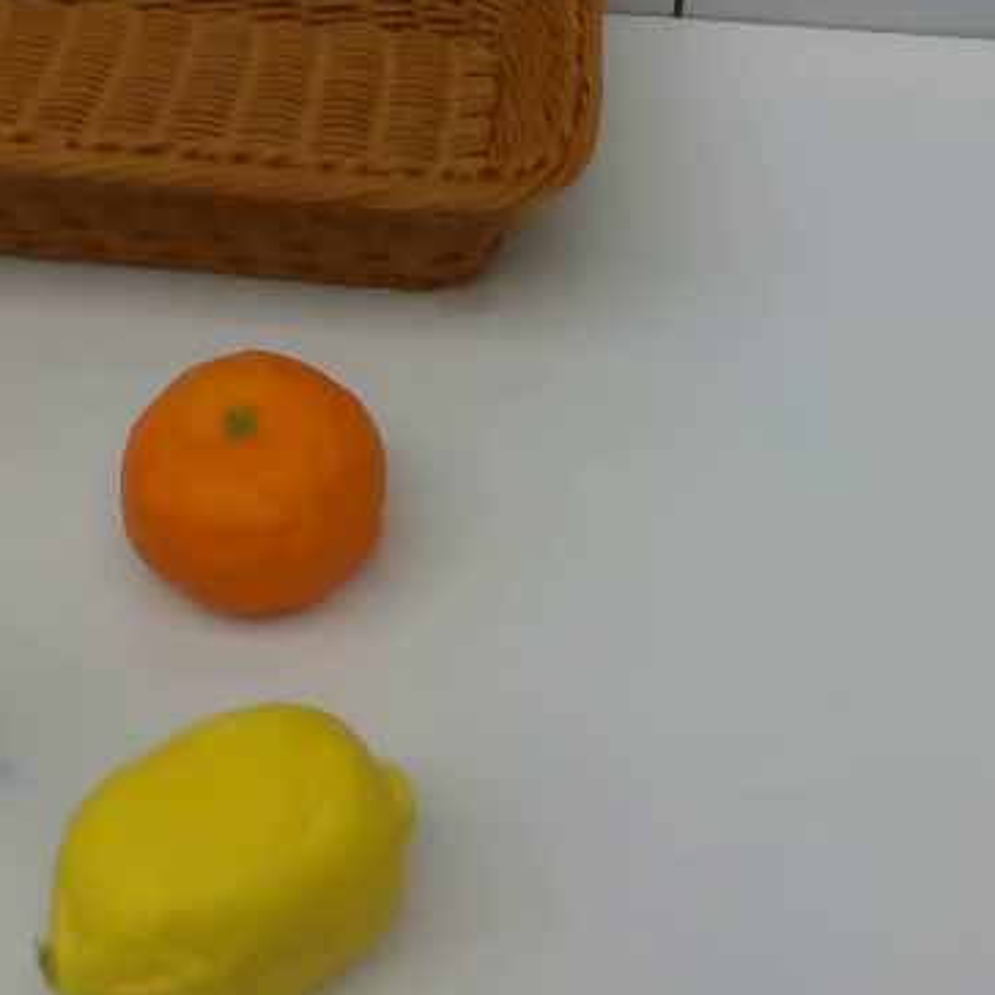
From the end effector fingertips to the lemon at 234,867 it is 25 cm.
